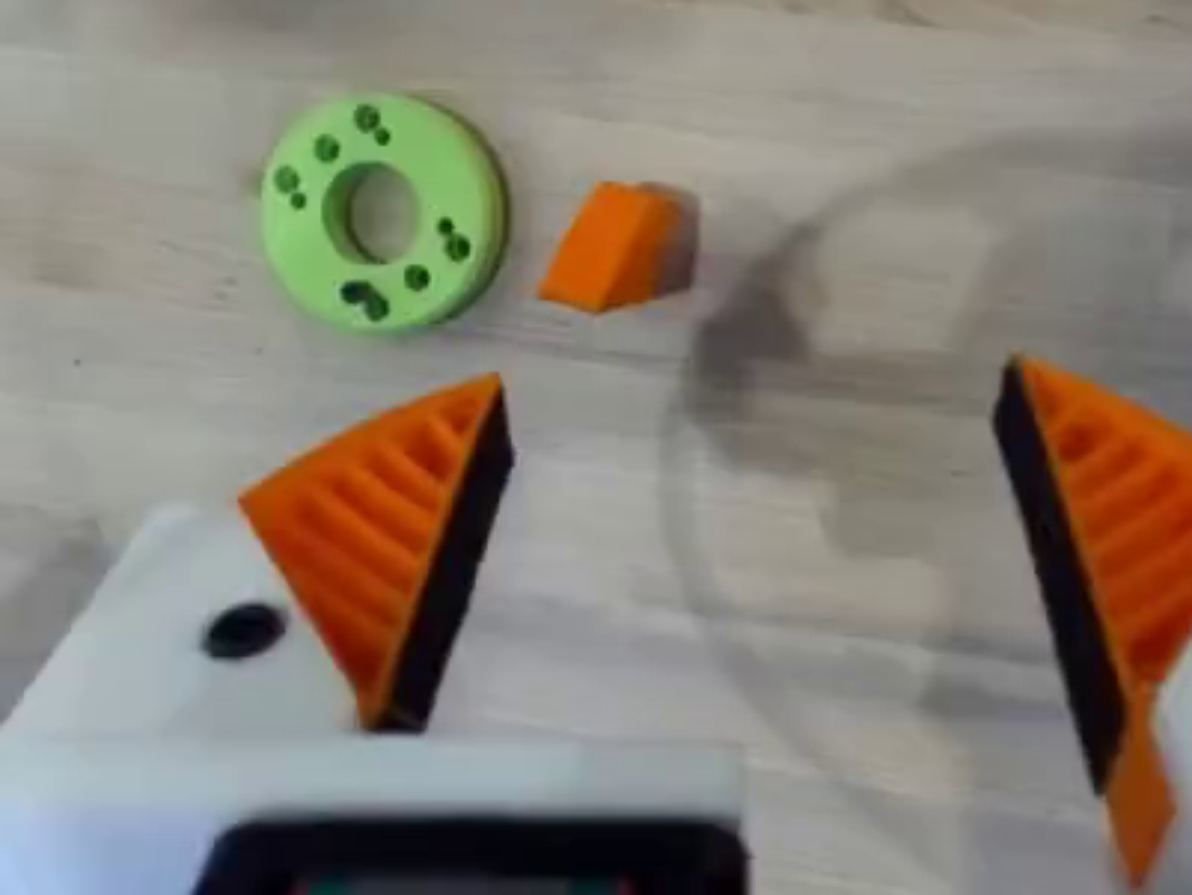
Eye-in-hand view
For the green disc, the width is 9.1 centimetres.
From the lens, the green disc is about 40.1 centimetres away.
